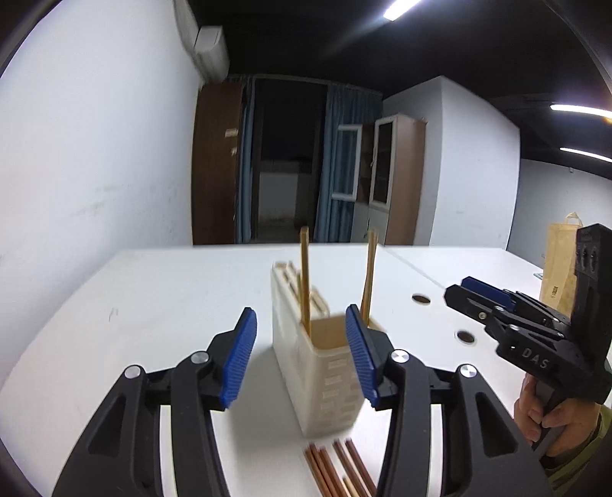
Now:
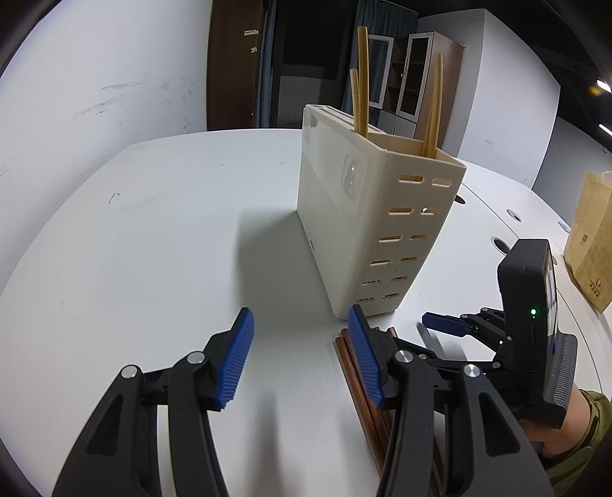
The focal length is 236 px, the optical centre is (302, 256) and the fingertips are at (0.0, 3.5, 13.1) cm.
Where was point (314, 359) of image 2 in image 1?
[288, 465]
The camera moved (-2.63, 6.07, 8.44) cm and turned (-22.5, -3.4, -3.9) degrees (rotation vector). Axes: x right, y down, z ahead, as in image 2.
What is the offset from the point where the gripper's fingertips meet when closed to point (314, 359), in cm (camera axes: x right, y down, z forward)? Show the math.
Same point in image 1: (288, 465)
Lens distortion: too large to triangulate
Depth by eye ~ 19.5 cm
Right of the camera ~ 1.0 cm
Down from the camera ~ 9.2 cm
Offset = (right, down, depth) - fingertips = (1.0, 9.2, 19.5) - (0.0, 3.5, 13.1) = (1.0, 5.7, 6.4) cm
Between the fingers? no
